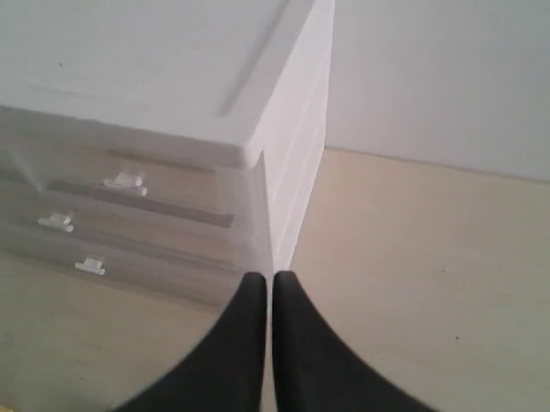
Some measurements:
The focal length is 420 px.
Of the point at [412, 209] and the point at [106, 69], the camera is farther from the point at [412, 209].
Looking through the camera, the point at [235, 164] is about two hundred twenty millimetres away.
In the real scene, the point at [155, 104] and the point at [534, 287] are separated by three hundred seventy-eight millimetres, point to point.
